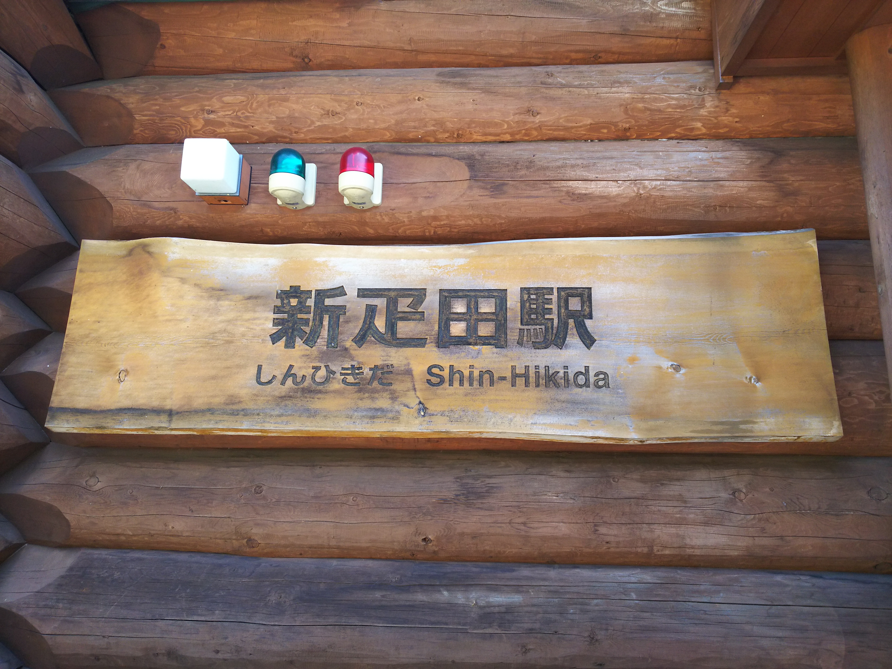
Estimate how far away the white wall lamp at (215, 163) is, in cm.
182.5
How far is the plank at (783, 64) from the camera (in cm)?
190.5
